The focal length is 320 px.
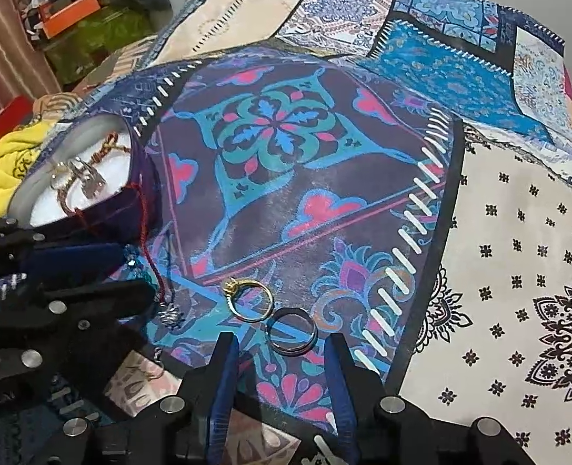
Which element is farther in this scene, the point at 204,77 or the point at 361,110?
the point at 204,77

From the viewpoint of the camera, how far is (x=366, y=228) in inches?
5.95

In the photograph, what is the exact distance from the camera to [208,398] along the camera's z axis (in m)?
0.074

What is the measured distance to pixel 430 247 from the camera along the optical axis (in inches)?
5.64

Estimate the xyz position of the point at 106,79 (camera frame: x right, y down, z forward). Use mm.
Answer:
(-584, -521, 872)

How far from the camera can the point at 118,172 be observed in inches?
6.68

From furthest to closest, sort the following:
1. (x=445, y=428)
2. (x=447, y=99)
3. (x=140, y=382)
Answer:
(x=447, y=99) → (x=140, y=382) → (x=445, y=428)

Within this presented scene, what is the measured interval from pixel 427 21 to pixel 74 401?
647 millimetres

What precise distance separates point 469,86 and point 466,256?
367 millimetres

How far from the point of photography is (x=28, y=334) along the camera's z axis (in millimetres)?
80

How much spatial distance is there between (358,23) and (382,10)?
66 mm

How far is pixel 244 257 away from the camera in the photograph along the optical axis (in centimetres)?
15.6

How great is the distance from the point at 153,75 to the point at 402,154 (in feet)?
0.743

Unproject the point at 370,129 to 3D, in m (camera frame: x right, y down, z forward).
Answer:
(0.049, -0.060, 0.178)

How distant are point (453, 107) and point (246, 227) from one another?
0.300 meters

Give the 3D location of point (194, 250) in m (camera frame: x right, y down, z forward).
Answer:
(-0.047, 0.009, 0.162)

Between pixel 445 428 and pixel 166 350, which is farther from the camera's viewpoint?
pixel 166 350

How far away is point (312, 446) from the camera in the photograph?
0.101m

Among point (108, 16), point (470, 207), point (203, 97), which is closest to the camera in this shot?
point (470, 207)

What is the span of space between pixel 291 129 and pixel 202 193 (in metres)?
0.063

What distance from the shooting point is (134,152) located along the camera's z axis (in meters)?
0.166

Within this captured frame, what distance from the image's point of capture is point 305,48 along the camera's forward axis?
336mm

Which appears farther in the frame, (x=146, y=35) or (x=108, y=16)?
(x=146, y=35)
